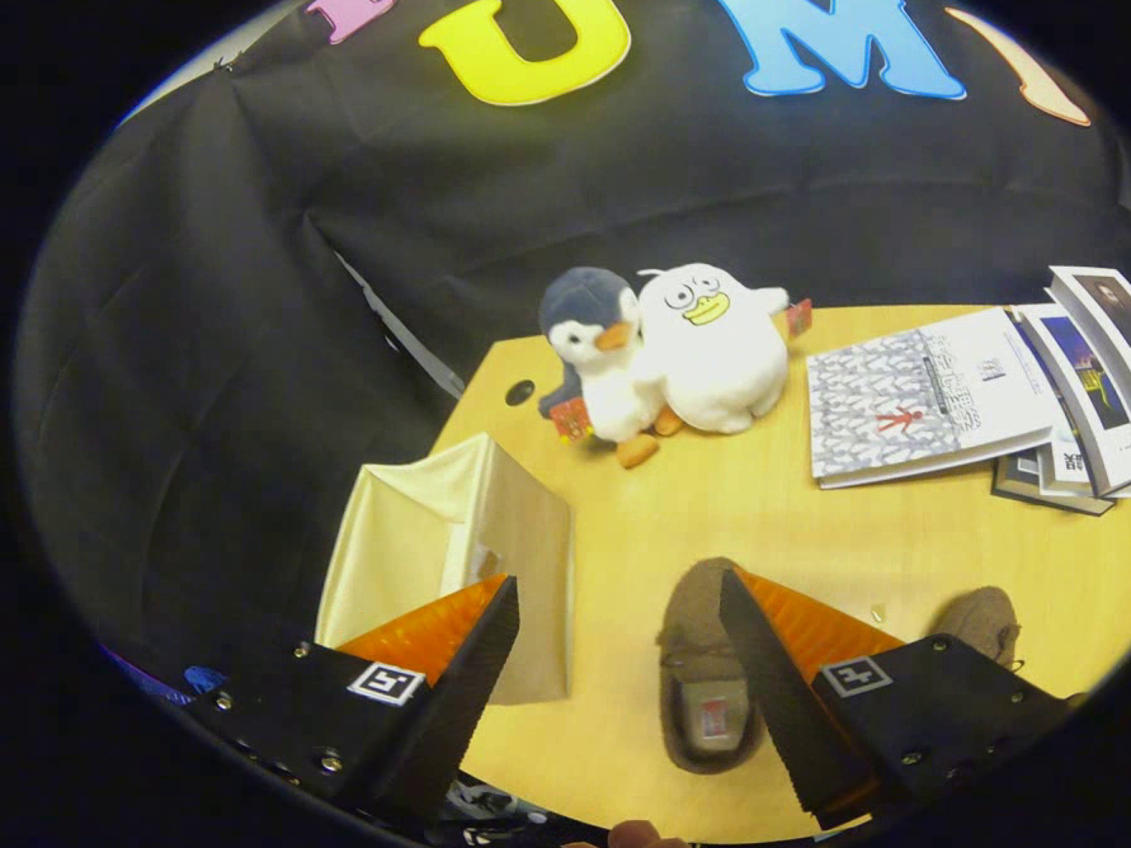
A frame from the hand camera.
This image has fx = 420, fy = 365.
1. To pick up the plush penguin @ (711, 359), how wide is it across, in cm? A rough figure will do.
14 cm
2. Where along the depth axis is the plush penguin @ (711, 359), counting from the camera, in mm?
385 mm
